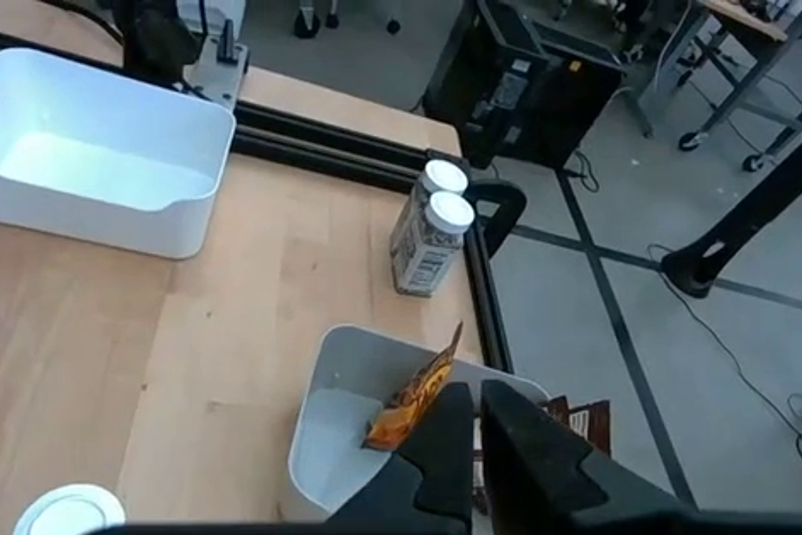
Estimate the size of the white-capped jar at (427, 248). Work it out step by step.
Physical size ≈ 11.1 cm
Endpoints: (408, 293), (451, 193)
Size in pixels = sqrt((451 - 408)^2 + (293 - 193)^2) = 109 px
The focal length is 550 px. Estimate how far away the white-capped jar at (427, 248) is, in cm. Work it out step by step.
Depth = focal length * physical size / size in pixels = 550 * 11.1 / 109 = 56.0 cm
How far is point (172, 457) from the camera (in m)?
0.386
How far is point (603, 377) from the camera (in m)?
1.838
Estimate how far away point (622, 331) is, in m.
2.033
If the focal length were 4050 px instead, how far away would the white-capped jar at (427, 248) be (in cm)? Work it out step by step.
Depth = focal length * physical size / size in pixels = 4050 * 11.1 / 109 = 412.4 cm
